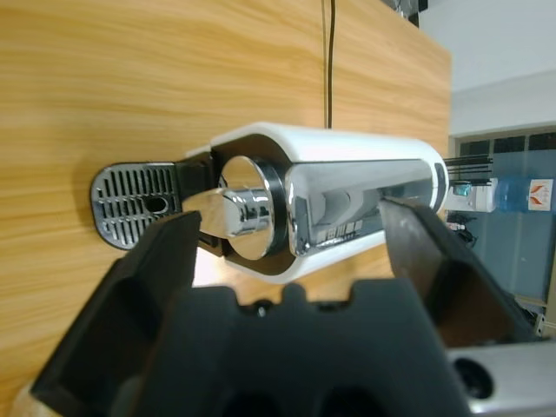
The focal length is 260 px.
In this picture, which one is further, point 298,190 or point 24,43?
point 24,43

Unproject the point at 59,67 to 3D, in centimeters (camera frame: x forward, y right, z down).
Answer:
(21.9, -19.7, -13.9)

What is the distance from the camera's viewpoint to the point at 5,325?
0.213 m

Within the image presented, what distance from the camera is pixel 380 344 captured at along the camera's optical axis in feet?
0.151

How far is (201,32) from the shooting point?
0.297m

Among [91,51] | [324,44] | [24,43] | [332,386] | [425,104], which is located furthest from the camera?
[425,104]

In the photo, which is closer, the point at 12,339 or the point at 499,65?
the point at 12,339

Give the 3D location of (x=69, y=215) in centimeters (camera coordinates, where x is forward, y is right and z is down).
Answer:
(23.6, -19.8, -1.0)

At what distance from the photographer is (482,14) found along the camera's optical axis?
4.646 feet

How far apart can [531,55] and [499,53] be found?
14.9cm

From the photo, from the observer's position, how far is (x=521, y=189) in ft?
5.419

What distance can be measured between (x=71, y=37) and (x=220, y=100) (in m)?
0.148

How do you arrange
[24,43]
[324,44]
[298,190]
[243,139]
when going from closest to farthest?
1. [298,190]
2. [243,139]
3. [24,43]
4. [324,44]

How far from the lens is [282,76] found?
1.240 feet

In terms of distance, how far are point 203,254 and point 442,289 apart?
29.1 centimetres

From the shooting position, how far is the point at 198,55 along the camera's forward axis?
29.7 centimetres

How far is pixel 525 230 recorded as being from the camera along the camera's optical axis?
203.4cm

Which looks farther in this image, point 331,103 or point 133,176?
point 331,103

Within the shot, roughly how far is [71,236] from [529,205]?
2.333 meters

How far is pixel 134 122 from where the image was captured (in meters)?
0.263

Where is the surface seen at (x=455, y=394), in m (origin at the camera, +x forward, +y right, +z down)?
(0.039, 0.027, 0.026)

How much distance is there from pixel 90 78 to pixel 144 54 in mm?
60

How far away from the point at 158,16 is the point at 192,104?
9.0 centimetres
